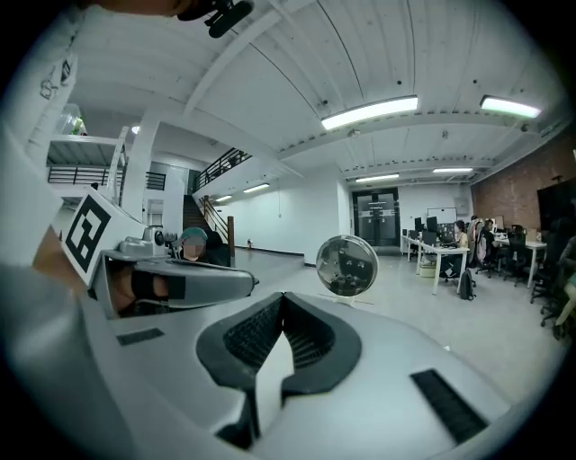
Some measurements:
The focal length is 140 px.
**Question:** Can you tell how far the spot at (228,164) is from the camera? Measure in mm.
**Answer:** That's 4541 mm.

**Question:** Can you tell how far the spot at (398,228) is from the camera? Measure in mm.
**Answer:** That's 4164 mm.

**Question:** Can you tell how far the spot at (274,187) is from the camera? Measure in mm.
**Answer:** That's 4590 mm.

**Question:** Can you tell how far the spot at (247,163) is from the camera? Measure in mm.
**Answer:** That's 3549 mm.

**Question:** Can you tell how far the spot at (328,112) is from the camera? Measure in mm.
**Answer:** That's 1651 mm.

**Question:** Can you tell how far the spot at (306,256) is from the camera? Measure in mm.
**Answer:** That's 3941 mm.

